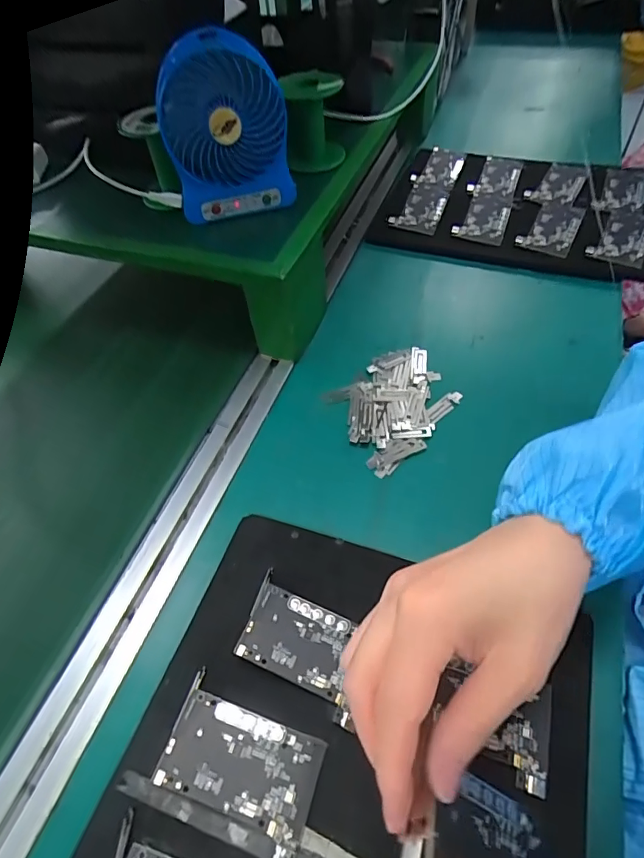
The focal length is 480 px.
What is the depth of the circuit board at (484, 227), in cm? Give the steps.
Edges: (453, 226), (503, 237)
Real span ≈ 6.5 cm
Span in the image = √((503 - 453)² + (237 - 226)²) = 51 px
Distance = focal length × real span / span in the image = 480 × 6.5 / 51 = 61.2 cm
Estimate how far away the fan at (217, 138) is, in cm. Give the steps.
Edges: (204, 26), (242, 215)
Real span ≈ 16.4 cm
Span in the image = √((242 - 204)² + (215 - 26)²) = 193 px
Distance = focal length × real span / span in the image = 480 × 16.4 / 193 = 40.8 cm
